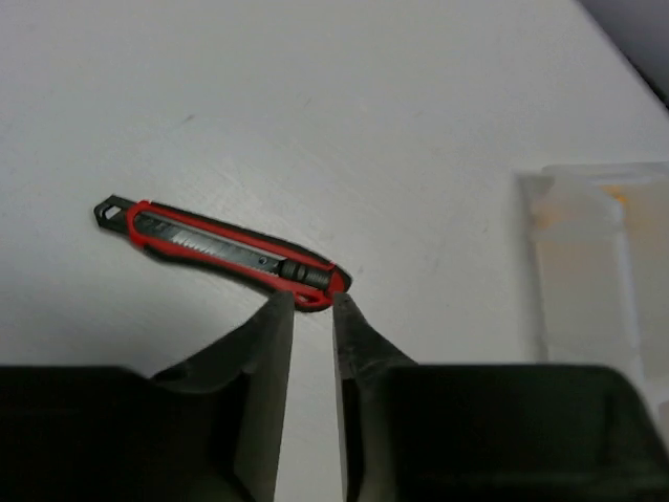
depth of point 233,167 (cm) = 26.9
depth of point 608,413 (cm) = 3.2
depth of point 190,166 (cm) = 25.9
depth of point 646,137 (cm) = 43.5
